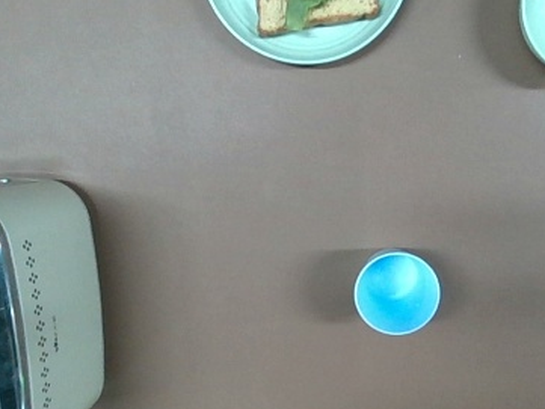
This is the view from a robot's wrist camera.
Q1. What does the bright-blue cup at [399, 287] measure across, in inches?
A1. 3.3 inches

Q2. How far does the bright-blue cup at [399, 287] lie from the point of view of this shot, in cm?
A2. 60.1 centimeters

